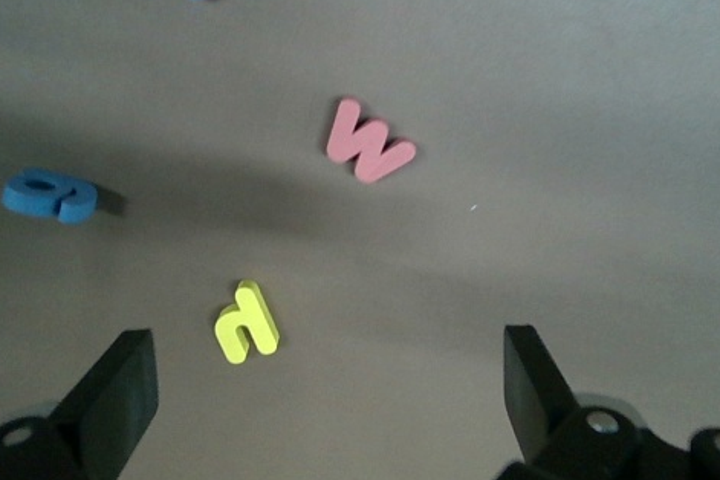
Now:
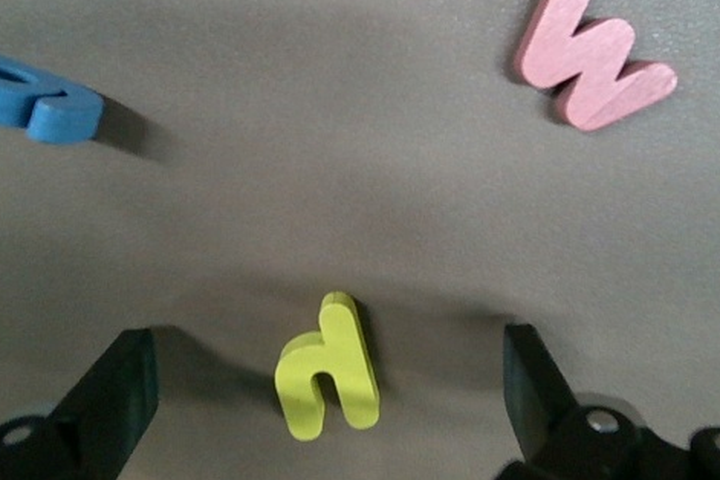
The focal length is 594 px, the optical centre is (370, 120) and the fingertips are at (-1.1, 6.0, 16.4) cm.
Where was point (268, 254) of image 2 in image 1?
[202, 262]
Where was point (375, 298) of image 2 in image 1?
[267, 279]
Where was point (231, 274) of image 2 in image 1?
[182, 275]
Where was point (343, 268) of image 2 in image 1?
[246, 265]
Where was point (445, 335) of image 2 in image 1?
[311, 296]
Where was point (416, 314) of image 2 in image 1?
[292, 286]
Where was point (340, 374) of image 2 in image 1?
[252, 325]
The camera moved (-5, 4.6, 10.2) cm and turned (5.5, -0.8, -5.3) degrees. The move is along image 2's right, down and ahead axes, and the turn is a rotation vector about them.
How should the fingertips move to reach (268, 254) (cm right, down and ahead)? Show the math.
In image 1: (202, 262)
Lens distortion: small
Corrected for the turn = (202, 262) rotated by (-5.5, 0.8, 5.3) degrees = (191, 307)
Disparity in x = 191 − 268 = -77 px
Pixels from centre = 191 − 370 = -179 px
Depth = (focal length × move right − pixels from centre × move ahead) ÷ disparity = (594 × (-5) − (-179) × 10.2) ÷ (-77) = (-2970 − (-1825.8)) ÷ (-77) = -1144.2 ÷ (-77) = 14.9 cm
Right of the camera = (x − centre x) × depth ÷ focal length = (268 − 370) × 14.9 ÷ 594 = -2.6 cm
Down from the camera = (y − centre y) × depth ÷ focal length = (254 − 120) × 14.9 ÷ 594 = 3.4 cm
From the fingertips = (right, down, depth) − fingertips = (-2.6, 3.4, 14.9) − (-1.1, 6.0, 16.4) = (-1.5, -2.6, -1.5) cm
Between the fingers? no
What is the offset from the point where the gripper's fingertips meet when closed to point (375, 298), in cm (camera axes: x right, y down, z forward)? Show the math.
In image 1: (267, 279)
Lens distortion: small
Corrected for the turn = (267, 279) rotated by (-5.5, 0.8, 5.3) degrees = (255, 331)
Disparity in x = 255 − 375 = -120 px
Pixels from centre = 255 − 370 = -115 px
Depth = (focal length × move right − pixels from centre × move ahead) ÷ disparity = (594 × (-5) − (-115) × 10.2) ÷ (-120) = (-2970 − (-1173)) ÷ (-120) = -1797 ÷ (-120) = 15.0 cm
Right of the camera = (x − centre x) × depth ÷ focal length = (375 − 370) × 15.0 ÷ 594 = 0.1 cm
Down from the camera = (y − centre y) × depth ÷ focal length = (298 − 120) × 15.0 ÷ 594 = 4.5 cm
From the fingertips = (right, down, depth) − fingertips = (0.1, 4.5, 15.0) − (-1.1, 6.0, 16.4) = (1.2, -1.5, -1.4) cm
Between the fingers? maybe
